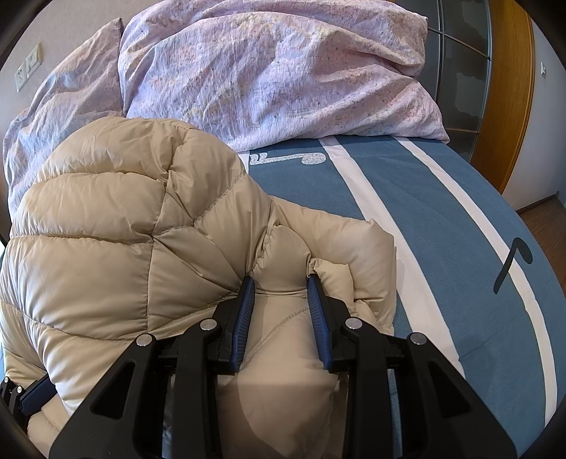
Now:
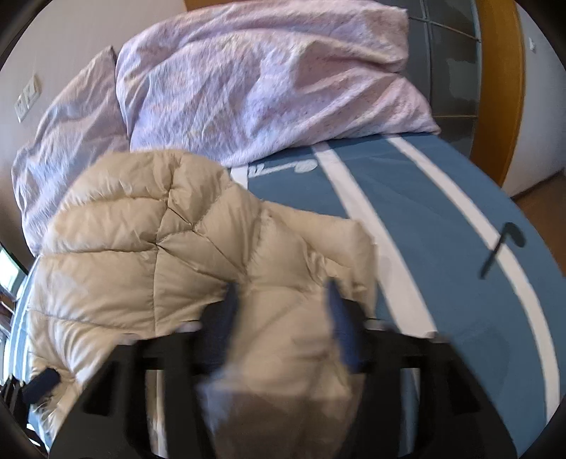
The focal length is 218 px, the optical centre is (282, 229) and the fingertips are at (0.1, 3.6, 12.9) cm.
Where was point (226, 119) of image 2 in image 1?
[232, 100]
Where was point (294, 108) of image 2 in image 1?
[307, 97]
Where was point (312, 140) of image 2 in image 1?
[322, 133]
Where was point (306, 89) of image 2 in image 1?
[322, 77]
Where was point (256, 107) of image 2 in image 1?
[267, 91]
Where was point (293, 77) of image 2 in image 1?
[310, 63]
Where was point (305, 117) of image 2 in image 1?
[317, 107]
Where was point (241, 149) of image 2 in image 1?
[244, 134]
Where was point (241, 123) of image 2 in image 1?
[247, 106]
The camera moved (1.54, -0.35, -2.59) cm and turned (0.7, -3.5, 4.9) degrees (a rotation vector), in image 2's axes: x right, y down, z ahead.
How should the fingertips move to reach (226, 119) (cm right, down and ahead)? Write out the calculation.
Same point in image 1: (232, 100)
Lens distortion: too large to triangulate
Estimated depth ≈ 28.7 cm
Right of the camera ≈ -8.2 cm
Down from the camera ≈ -16.4 cm
Offset = (right, down, depth) - fingertips = (-8.2, -16.4, 28.7) - (0.1, 3.6, 12.9) = (-8.3, -20.0, 15.8) cm
Between the fingers? no
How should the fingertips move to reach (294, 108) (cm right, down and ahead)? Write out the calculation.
Same point in image 1: (307, 97)
Lens distortion: significant, but it mostly cancels in the depth
Without the rotation = (307, 97) rotated by (-0.7, 3.5, -4.9) degrees = (309, 97)
Parallax in x = 309 - 294 = 15 px
Pixels from centre = 309 - 282 = 27 px
Depth = (focal length * move right - pixels from centre * move ahead) / parallax = (218 * 1.54 - 27 * (-2.59)) / 15 = (335.72 - (-69.93)) / 15 = 405.65 / 15 = 27.0 cm
Right of the camera ≈ 1.7 cm
Down from the camera ≈ -16.8 cm
Offset = (right, down, depth) - fingertips = (1.7, -16.8, 27.0) - (0.1, 3.6, 12.9) = (1.6, -20.4, 14.1) cm
Between the fingers? no
